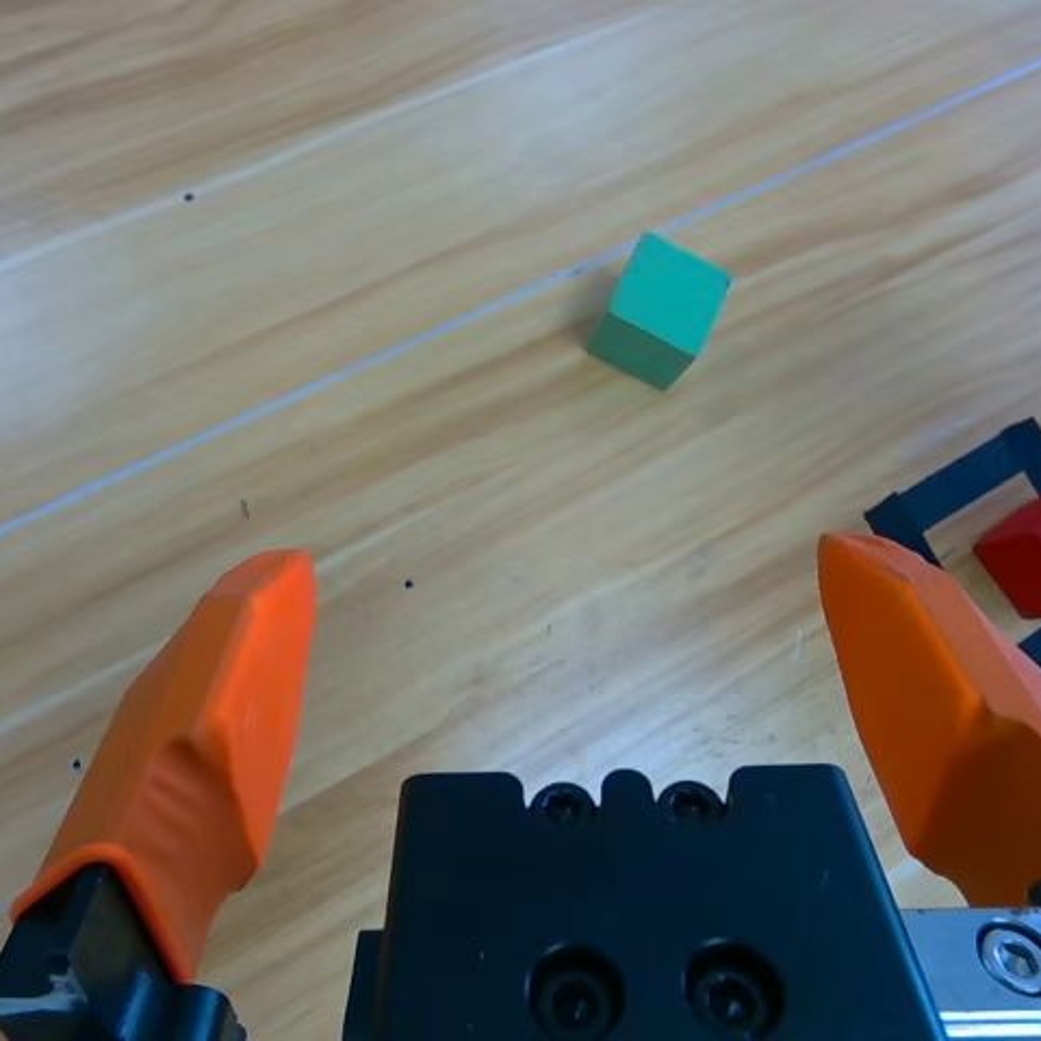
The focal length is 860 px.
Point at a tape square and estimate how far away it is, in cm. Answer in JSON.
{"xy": [953, 506], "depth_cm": 38.0}
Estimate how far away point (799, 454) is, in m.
0.37
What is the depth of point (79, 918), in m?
0.07
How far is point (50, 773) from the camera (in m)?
0.30
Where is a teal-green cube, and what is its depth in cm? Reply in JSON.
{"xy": [660, 311], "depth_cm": 33.1}
